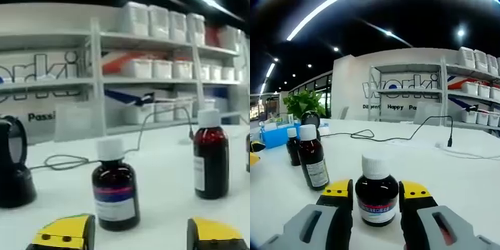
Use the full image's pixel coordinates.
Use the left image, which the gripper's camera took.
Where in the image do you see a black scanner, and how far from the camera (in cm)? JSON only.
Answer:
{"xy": [2, 160], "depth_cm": 26.1}

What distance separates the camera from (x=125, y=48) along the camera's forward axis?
1782 mm

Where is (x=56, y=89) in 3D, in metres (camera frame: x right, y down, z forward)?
(-0.551, -0.287, 1.634)

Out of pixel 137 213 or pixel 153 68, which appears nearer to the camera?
pixel 137 213

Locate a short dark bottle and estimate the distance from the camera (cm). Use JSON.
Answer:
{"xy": [115, 192], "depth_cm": 19.6}

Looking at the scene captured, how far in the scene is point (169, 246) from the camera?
16.5 cm

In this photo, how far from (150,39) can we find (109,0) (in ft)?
2.705

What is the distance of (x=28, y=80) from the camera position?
1.573m

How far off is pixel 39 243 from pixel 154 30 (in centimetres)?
185.2

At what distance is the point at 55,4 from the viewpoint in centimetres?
172.7

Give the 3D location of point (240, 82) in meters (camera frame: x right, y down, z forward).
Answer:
(1.321, -0.501, 2.155)

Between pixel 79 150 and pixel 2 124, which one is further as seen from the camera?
pixel 79 150

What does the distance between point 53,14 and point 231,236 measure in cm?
209.0

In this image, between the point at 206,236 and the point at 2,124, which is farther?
the point at 2,124

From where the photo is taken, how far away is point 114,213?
19.8cm

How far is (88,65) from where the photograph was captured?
1582 millimetres

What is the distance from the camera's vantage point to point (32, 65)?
1583 mm

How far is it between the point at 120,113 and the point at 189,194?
57.62 inches

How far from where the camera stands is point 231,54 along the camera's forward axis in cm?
209.5

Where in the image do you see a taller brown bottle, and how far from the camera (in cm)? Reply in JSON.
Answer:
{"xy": [210, 152], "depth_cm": 24.3}
